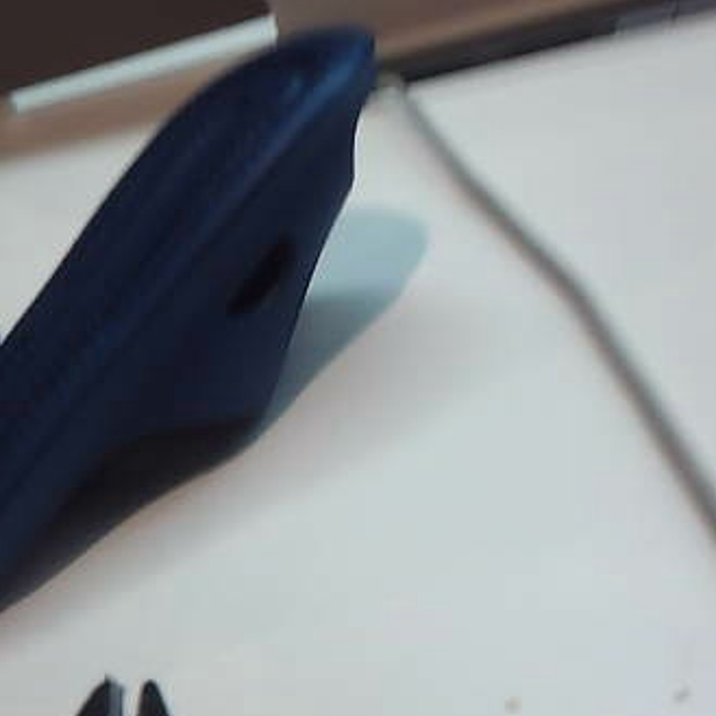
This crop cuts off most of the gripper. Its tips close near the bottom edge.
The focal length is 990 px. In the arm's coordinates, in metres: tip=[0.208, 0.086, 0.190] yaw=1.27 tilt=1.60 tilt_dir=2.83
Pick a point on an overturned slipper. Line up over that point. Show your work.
Overturned slipper: pixel (133, 338)
Where the gripper would land: below the image
Offset right in the image ≈ -0.064 m
Offset up in the image ≈ 0.229 m
Image right, in the arm's axes = (cos(yaw), sin(yaw)) = (cos(1.27), sin(1.27)) = (0.296, 0.955)
Image up, in the arm's axes = (-sin(yaw), cos(yaw)) = (-0.955, 0.296)
Move = offset right × image right + offset up × image up = -0.064 × (0.296, 0.955) + 0.229 × (-0.955, 0.296) = (-0.238, 0.007) m
Target = tip + move = (0.208, 0.086) + (-0.238, 0.007) = (-0.030, 0.093) m
Distance to move = √((-0.238)² + 0.007²) = 0.238 m
Already lined up (within 0.02 m)? 0.238 ≥ 0.02, so no
